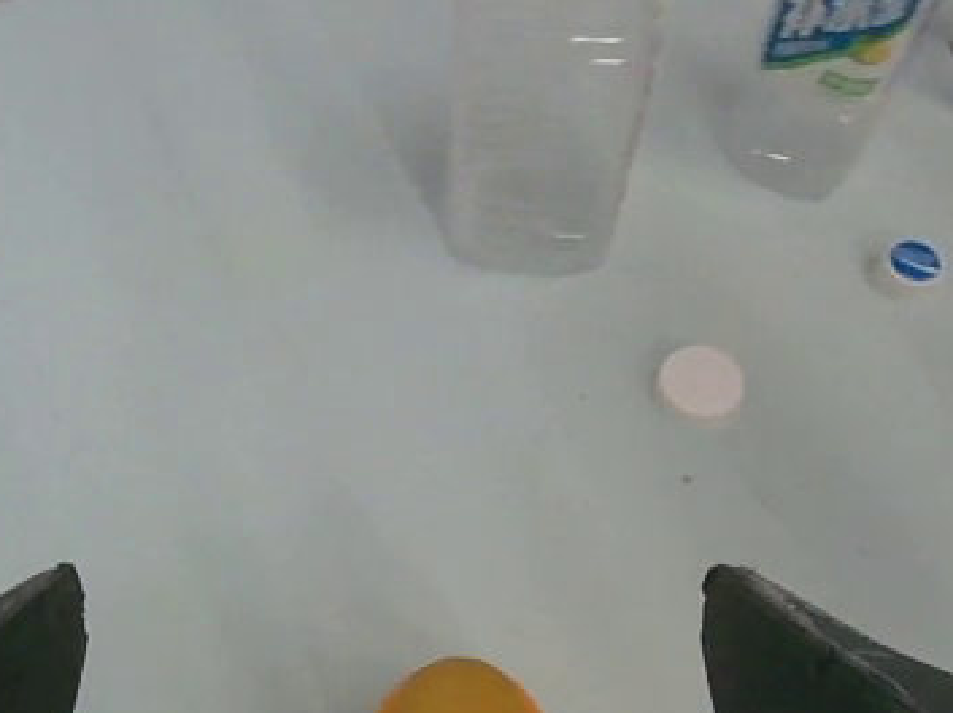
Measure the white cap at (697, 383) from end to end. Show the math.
Real size ≈ 3.9 cm
Endpoints: (660, 383), (743, 383)
Apparent size = 743 - 660 = 83 px
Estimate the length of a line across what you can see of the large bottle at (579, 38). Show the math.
Real size ≈ 8.1 cm
Endpoints: (456, 29), (658, 44)
Apparent size = √((658 - 456)² + (44 - 29)²) = 203 px
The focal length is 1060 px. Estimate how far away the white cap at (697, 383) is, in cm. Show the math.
Distance from the camera = focal length × real size / apparent size = 1060 × 3.9 / 83 = 49.8 cm
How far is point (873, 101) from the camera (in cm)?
49.2
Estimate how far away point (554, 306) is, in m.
0.526
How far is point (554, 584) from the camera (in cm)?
46.0
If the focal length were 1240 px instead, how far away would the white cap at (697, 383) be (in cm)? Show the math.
Distance from the camera = focal length × real size / apparent size = 1240 × 3.9 / 83 = 58.3 cm
